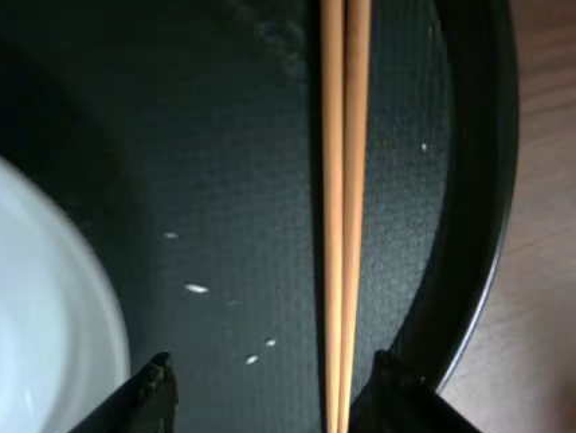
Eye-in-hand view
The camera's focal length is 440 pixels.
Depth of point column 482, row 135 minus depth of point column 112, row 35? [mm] 51 mm
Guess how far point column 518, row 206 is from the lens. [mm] 223 mm
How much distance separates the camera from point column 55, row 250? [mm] 146 mm
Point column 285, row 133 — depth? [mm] 167 mm
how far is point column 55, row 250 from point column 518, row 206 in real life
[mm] 211 mm
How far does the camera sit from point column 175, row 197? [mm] 159 mm
